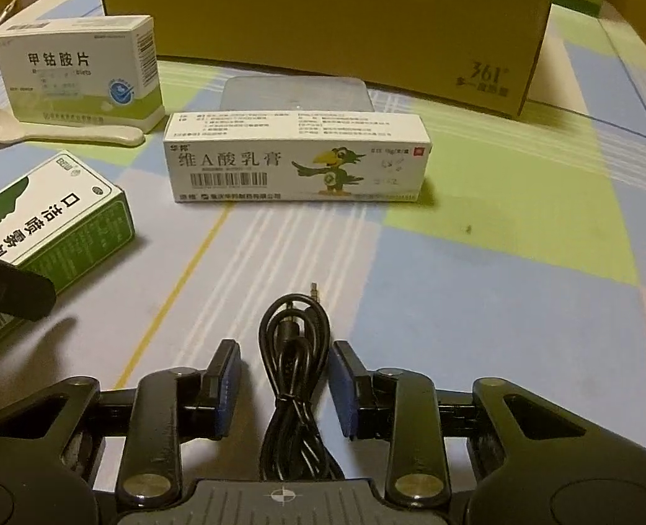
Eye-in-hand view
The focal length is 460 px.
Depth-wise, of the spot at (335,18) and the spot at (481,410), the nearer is the spot at (481,410).
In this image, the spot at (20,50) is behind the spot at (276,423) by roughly 3.8 in.
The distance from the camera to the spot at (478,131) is 11.5 in.
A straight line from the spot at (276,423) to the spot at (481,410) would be 2.8 in long.
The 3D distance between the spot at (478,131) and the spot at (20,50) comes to 12.2 in.
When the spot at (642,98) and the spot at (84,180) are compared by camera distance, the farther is the spot at (642,98).
